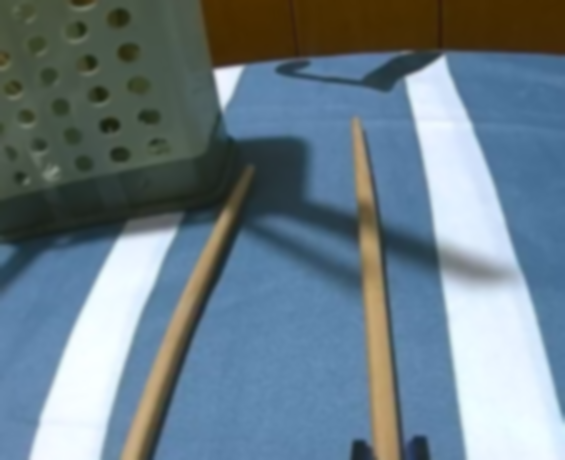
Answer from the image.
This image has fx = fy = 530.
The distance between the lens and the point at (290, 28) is 134.5 cm.
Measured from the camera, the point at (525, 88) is 28.1 cm away.
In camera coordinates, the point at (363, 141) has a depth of 24.6 cm.
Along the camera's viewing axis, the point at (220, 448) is 13.5 cm out.
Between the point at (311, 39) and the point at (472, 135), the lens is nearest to the point at (472, 135).
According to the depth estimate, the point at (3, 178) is 22.5 cm from the camera.
